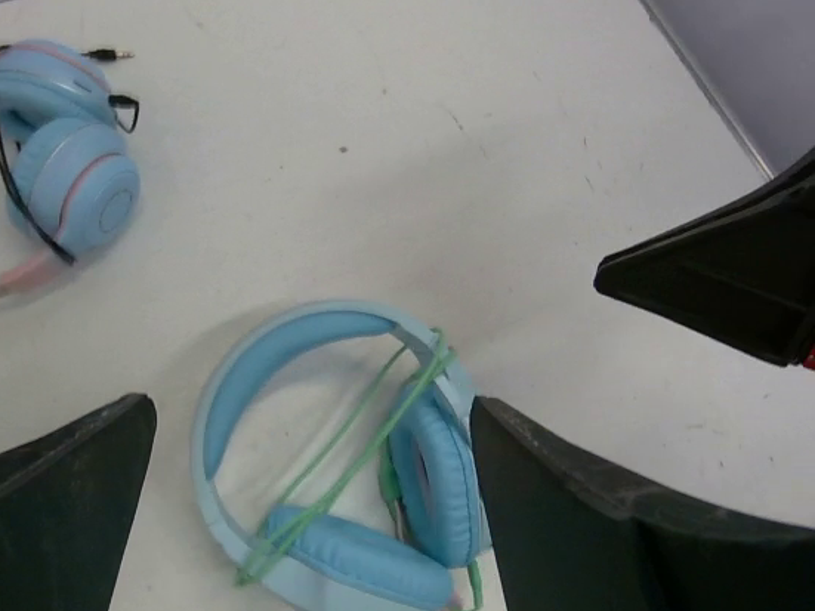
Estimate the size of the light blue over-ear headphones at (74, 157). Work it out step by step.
Actual span ≈ 13.5 cm
Endpoints: (44, 40), (97, 246)
Span in pixels = √((97 − 44)² + (246 − 40)²) = 213 px
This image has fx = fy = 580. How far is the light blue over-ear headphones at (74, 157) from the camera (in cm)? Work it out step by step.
Depth = focal length × actual span ÷ span in pixels = 580 × 13.5 ÷ 213 = 36.8 cm
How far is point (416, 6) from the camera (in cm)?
53.4
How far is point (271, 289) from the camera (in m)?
0.437
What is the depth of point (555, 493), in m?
0.094
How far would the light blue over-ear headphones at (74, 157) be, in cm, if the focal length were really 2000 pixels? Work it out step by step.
Depth = focal length × actual span ÷ span in pixels = 2000 × 13.5 ÷ 213 = 126.8 cm
